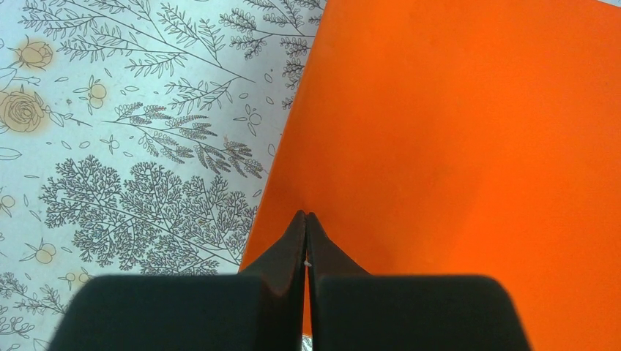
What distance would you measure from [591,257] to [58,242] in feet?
1.18

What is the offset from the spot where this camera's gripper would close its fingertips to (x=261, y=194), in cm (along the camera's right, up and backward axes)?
(-3.4, 0.8, -7.2)

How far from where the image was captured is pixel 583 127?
20.2 centimetres

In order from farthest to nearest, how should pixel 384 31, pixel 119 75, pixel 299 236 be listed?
pixel 119 75 > pixel 384 31 > pixel 299 236

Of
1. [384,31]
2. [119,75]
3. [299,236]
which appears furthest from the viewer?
[119,75]

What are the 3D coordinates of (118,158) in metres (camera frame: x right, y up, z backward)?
(-0.133, 0.014, -0.214)

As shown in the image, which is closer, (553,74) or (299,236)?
(299,236)

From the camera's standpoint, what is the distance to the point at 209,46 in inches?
8.31

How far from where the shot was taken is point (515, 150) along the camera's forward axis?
0.20 meters

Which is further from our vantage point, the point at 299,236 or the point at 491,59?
the point at 491,59

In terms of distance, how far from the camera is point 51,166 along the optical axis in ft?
0.69

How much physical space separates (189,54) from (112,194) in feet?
0.36

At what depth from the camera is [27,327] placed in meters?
0.22

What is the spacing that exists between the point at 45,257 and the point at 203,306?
0.842 feet

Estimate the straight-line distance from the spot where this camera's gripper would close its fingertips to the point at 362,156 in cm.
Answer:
6.4

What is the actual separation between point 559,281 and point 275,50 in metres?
0.24

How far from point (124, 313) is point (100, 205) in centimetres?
22.4

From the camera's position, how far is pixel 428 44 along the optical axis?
19.0cm

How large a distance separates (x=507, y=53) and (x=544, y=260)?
137mm

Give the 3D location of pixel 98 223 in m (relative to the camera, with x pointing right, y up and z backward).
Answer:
(-0.148, -0.031, -0.216)

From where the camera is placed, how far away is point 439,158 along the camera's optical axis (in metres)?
0.20

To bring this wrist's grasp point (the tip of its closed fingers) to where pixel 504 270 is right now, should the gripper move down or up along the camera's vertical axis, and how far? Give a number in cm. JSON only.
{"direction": "down", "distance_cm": 4.1}

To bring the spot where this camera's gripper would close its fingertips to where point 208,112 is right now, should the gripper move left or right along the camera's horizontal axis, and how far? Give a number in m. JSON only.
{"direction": "left", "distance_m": 0.069}

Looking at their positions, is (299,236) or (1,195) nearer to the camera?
(299,236)

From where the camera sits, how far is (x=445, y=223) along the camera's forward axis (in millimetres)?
199

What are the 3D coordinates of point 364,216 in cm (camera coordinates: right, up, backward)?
(3.2, -2.3, -19.3)

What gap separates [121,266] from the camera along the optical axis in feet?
0.72
